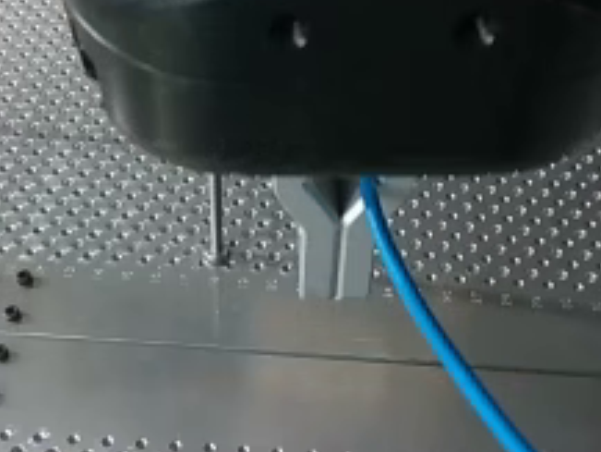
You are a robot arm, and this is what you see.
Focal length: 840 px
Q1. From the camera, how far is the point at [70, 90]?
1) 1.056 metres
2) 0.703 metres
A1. 2)

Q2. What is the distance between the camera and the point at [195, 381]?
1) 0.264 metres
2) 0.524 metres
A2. 2)

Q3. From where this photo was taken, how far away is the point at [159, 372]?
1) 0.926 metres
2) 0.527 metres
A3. 2)

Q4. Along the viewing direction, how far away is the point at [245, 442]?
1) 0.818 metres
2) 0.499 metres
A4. 2)

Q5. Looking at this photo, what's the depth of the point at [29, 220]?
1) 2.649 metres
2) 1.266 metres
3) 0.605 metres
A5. 3)

